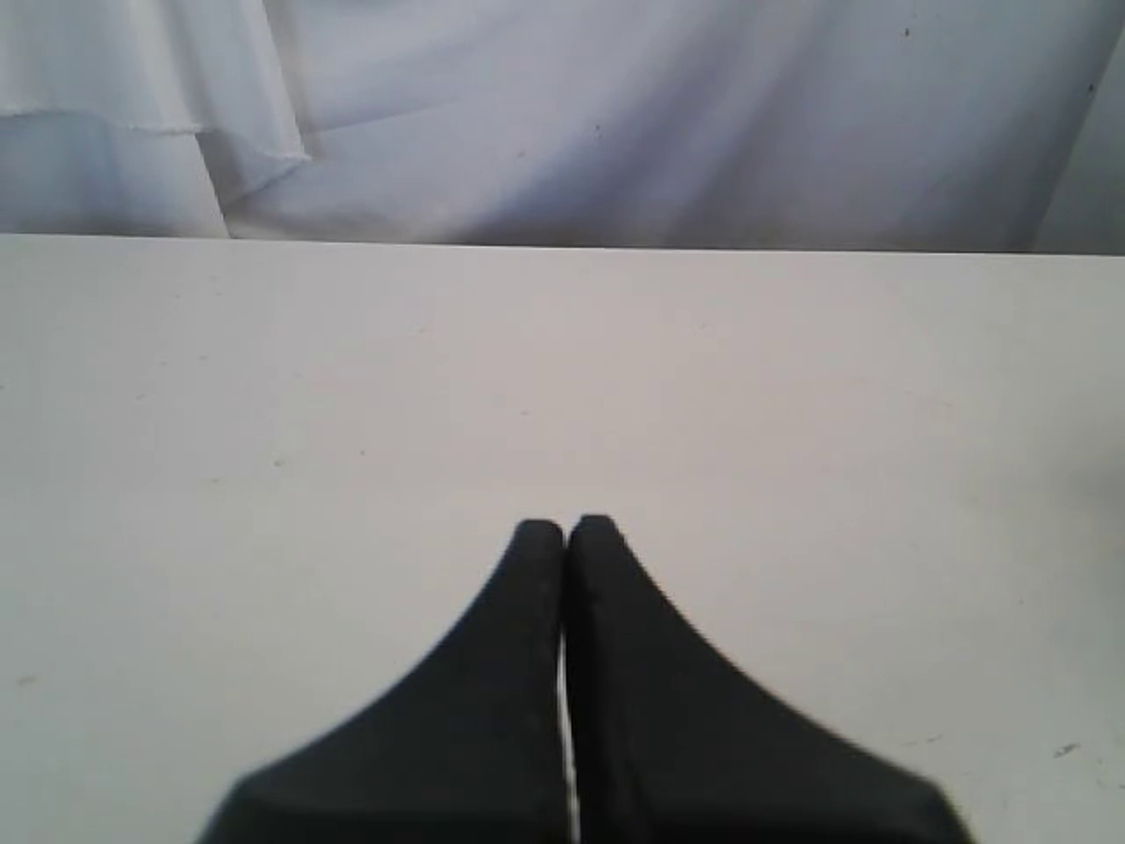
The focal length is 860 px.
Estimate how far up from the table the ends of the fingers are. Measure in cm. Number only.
18.3
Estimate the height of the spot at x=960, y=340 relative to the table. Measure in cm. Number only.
0.0
